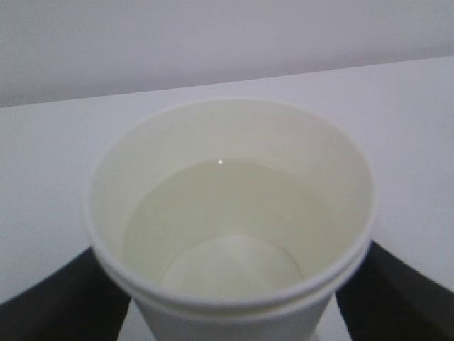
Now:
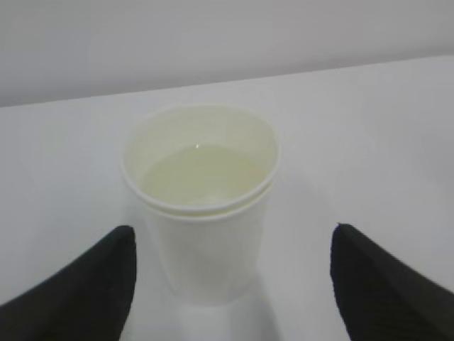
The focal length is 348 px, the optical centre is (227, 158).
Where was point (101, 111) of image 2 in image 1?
[90, 113]
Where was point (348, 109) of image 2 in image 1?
[395, 109]
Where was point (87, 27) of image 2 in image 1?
[74, 11]
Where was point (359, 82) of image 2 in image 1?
[401, 79]
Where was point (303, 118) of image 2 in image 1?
[340, 120]
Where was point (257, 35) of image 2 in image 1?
[278, 24]
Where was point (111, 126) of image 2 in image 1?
[101, 131]
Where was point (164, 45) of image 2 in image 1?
[167, 34]
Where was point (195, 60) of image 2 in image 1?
[204, 53]
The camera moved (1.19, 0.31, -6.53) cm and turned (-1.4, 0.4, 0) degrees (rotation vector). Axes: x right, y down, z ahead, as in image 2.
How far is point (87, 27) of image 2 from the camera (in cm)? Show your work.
Match in image 1: (74, 11)
Lens distortion: small
With the camera's turn undone = (74, 11) rotated by (1.4, -0.4, 0) degrees = (69, 0)
Shift in y = 0 − 27 = -27 px
Pixels from centre = 0 − 158 = -158 px
Depth = (focal length × move down − pixels from centre × move ahead) ÷ shift = (348 × 0.31 − (-158) × (-6.53)) ÷ (-27) = (107.88 − 1031.74) ÷ (-27) = -923.86 ÷ (-27) = 34.2 cm
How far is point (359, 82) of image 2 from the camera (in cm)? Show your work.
Match in image 1: (401, 79)
Lens distortion: small
With the camera's turn undone = (401, 79) rotated by (1.4, -0.4, 0) degrees = (399, 70)
Shift in x = 399 − 359 = 40 px
Pixels from centre = 399 − 227 = 172 px
Depth = (focal length × move right − pixels from centre × move ahead) ÷ shift = (348 × 1.19 − 172 × (-6.53)) ÷ 40 = (414.12 − (-1123.16)) ÷ 40 = 1537.28 ÷ 40 = 38.4 cm
